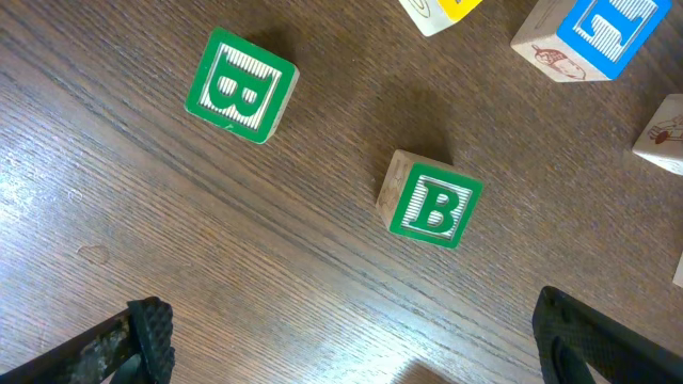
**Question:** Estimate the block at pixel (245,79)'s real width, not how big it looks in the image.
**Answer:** The block at pixel (245,79) is roughly 0.032 m across.

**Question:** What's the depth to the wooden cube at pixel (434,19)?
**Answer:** The depth of the wooden cube at pixel (434,19) is 0.130 m.

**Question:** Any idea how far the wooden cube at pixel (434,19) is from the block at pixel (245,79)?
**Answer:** The wooden cube at pixel (434,19) and the block at pixel (245,79) are 0.074 m apart.

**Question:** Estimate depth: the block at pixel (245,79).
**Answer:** In this image, the depth of the block at pixel (245,79) is roughly 0.120 m.

